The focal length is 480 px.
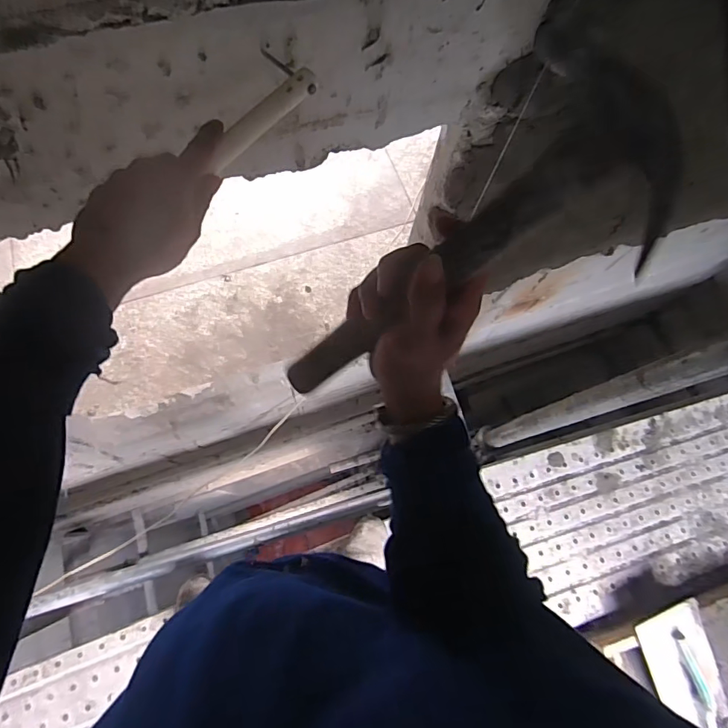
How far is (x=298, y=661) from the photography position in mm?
334

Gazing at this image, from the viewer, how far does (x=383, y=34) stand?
436 mm

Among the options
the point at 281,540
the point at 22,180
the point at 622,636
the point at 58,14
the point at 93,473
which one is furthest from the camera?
the point at 93,473

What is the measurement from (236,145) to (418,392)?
24.9 centimetres

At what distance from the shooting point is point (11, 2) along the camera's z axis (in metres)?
0.31

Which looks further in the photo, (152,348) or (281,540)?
(152,348)

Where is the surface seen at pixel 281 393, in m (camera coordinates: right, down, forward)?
(-0.301, 0.095, 1.730)

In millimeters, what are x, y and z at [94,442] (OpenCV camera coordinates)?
(-852, 238, 1518)

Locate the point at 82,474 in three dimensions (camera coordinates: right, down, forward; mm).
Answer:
(-951, 360, 1628)

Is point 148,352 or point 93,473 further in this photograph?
point 148,352

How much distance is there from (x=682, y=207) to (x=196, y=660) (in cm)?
135.4

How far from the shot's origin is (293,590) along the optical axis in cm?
42.1

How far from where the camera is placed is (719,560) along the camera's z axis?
1.30 m

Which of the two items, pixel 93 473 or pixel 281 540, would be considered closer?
pixel 281 540

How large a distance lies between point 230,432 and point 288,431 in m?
0.61

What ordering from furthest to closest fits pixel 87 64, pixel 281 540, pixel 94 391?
1. pixel 94 391
2. pixel 281 540
3. pixel 87 64

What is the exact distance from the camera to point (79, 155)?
0.45 metres

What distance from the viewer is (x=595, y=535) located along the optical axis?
1.29 metres

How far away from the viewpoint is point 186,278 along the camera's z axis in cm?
271.1

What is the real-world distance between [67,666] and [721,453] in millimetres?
1758

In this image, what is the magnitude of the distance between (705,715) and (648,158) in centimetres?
137.8

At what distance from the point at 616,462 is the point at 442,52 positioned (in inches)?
47.06

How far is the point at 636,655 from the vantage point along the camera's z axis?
1.15m
